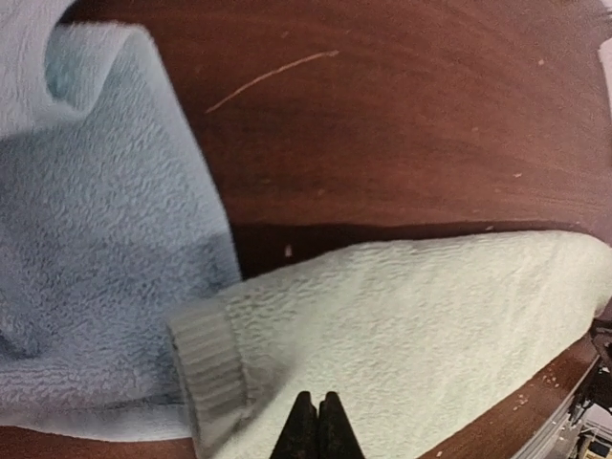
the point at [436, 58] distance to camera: 5 in
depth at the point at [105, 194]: 3 in
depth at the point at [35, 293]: 3 in
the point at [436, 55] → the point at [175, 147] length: 5 in
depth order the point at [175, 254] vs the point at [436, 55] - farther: the point at [436, 55]
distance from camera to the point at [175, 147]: 3 in
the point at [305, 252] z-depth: 4 in
